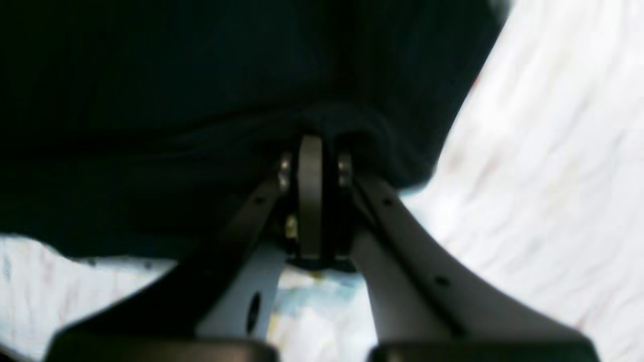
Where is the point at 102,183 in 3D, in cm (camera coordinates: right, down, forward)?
(-13.8, 0.1, 17.2)

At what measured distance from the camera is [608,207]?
0.513 feet

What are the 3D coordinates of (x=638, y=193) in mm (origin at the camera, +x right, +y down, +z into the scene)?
(179, 7, 153)

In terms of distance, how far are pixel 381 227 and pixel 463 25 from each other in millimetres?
128

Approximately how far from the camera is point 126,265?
197 mm

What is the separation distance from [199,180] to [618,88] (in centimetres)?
24.2

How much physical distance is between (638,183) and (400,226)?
177 millimetres

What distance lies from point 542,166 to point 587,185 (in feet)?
0.091

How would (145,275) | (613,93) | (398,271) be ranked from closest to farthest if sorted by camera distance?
1. (398,271)
2. (613,93)
3. (145,275)

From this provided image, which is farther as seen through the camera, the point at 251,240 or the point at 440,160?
the point at 440,160

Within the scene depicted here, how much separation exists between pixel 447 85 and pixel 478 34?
31 millimetres

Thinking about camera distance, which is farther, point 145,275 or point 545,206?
point 145,275

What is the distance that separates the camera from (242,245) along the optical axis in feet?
0.223

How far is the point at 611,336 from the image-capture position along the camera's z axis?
0.548 ft

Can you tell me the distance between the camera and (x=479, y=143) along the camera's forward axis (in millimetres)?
162

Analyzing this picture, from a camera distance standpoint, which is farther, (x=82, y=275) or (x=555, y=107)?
(x=82, y=275)

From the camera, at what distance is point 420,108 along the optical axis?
0.147 metres

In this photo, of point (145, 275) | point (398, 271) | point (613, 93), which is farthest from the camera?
point (145, 275)

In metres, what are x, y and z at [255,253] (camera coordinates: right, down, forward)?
(-0.016, 0.018, 0.069)

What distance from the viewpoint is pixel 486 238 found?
17.0 cm

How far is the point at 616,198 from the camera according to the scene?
0.155 metres

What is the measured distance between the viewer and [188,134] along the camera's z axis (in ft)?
0.542

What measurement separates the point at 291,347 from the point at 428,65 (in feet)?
0.670
